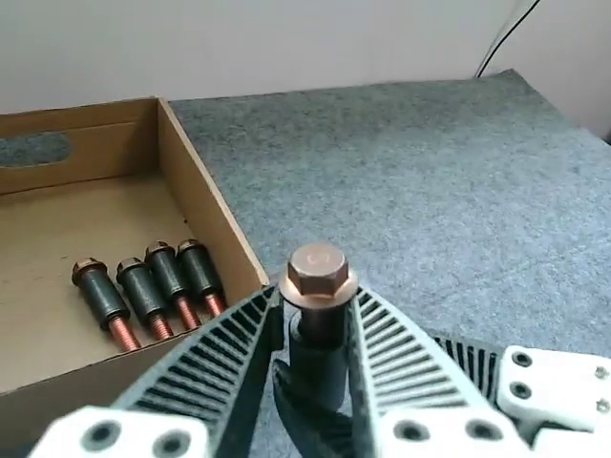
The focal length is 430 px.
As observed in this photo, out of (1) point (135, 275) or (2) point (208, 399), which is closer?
(2) point (208, 399)

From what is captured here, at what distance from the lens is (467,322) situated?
12.24 inches

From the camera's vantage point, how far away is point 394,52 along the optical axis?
0.520 meters

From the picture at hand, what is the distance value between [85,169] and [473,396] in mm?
322

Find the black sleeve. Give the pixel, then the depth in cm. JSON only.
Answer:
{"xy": [317, 367], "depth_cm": 11.4}

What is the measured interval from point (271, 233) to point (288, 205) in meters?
0.037

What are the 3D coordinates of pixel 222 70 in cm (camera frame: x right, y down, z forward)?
(-8.3, -16.0, 43.6)

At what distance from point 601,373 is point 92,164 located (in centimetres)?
32.9

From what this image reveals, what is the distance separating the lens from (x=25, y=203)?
309 millimetres

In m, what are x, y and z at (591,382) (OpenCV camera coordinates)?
(0.071, 0.038, 0.106)

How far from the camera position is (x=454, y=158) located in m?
0.463

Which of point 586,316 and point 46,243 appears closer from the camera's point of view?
point 46,243

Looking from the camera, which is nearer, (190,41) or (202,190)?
(202,190)

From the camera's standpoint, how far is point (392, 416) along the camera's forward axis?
0.070 meters

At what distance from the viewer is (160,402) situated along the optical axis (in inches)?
3.19

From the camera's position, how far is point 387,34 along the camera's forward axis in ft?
1.629

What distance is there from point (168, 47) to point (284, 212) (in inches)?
7.53

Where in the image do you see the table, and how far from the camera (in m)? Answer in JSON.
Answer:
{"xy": [430, 172], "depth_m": 0.437}

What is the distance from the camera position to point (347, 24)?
463mm
